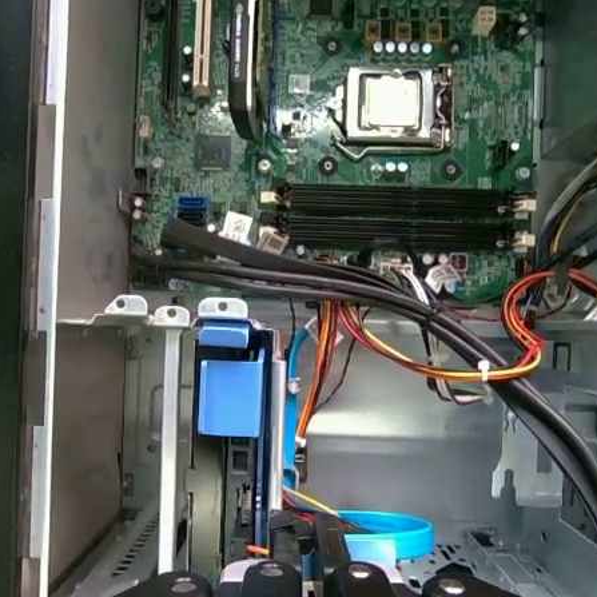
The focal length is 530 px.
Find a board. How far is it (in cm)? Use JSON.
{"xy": [191, 151], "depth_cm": 32.4}
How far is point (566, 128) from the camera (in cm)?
29.8
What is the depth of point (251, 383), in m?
0.184
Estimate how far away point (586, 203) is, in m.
0.323
